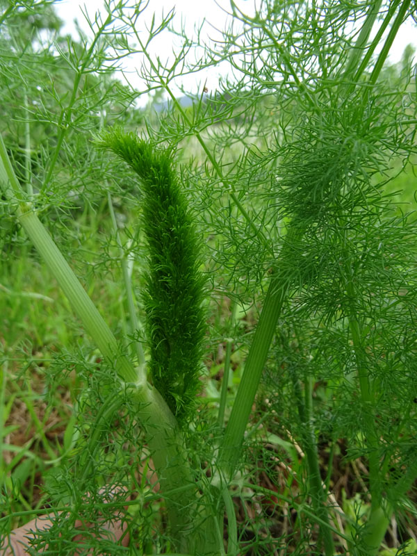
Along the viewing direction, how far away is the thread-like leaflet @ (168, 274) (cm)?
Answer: 26.3 cm, roughly.
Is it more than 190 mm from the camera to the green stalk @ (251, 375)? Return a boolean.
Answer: true
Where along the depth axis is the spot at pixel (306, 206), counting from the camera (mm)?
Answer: Roughly 260 mm from the viewpoint.
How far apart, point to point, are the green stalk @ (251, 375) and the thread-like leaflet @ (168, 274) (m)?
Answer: Looks like 0.057 m.
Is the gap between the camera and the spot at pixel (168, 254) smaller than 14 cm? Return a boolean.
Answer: false
